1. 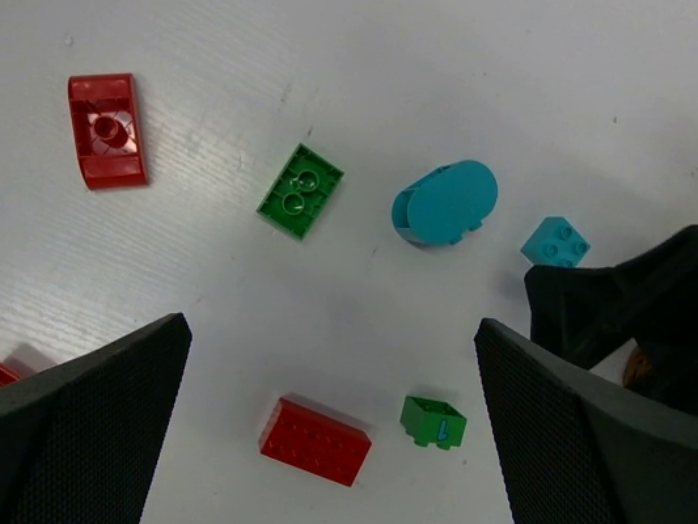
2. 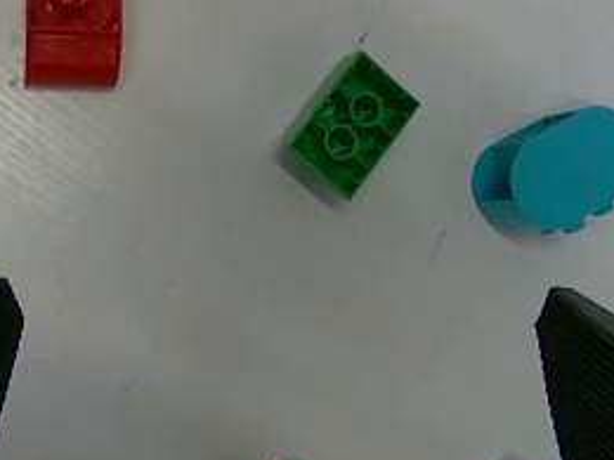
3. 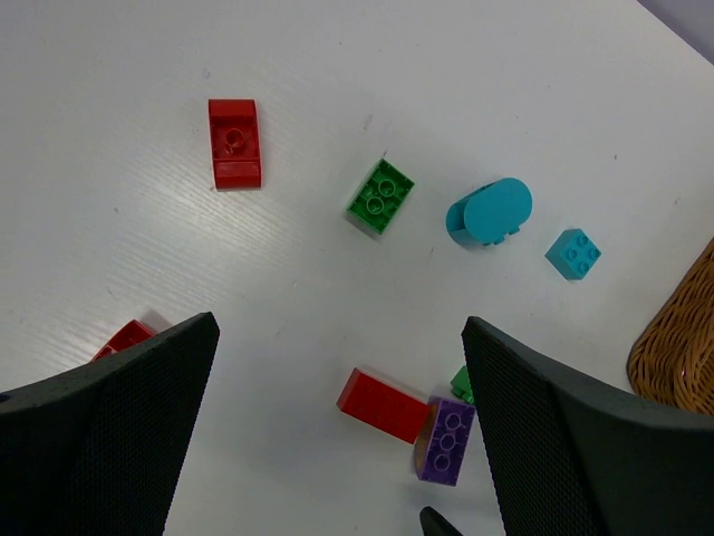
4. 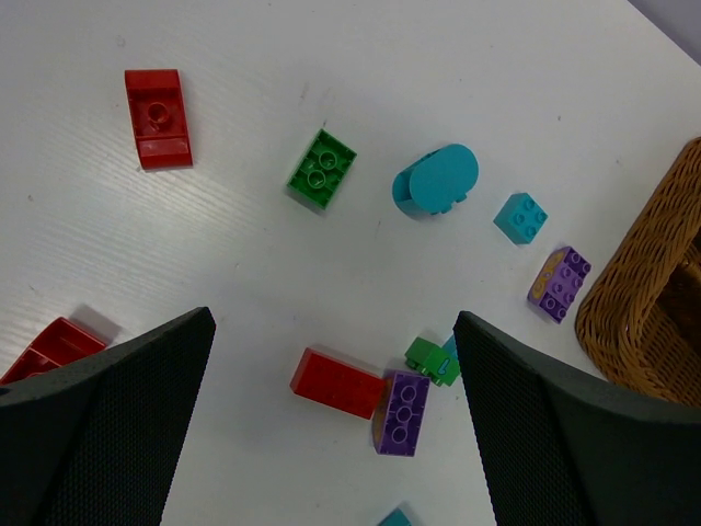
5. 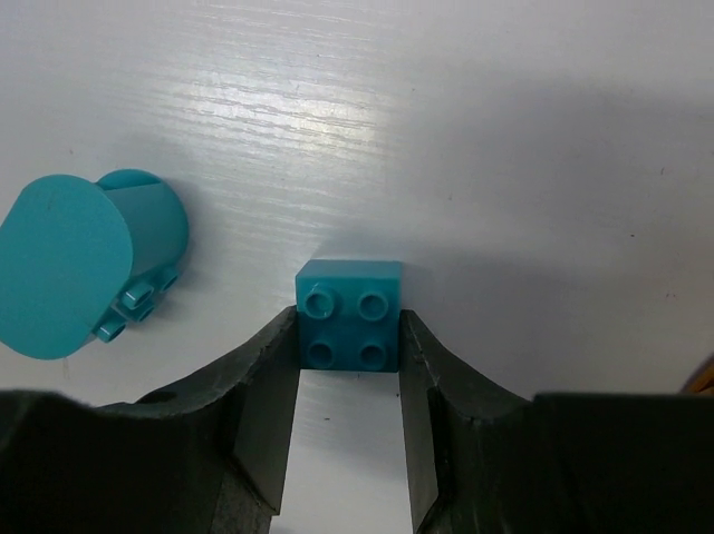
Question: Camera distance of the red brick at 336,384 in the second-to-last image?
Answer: roughly 31.0 centimeters

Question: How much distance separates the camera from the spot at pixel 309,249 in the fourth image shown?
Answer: roughly 31.7 centimeters

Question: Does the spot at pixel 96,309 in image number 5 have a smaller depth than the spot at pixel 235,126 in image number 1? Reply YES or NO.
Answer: YES

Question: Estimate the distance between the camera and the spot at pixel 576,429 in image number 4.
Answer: roughly 7.0 centimeters

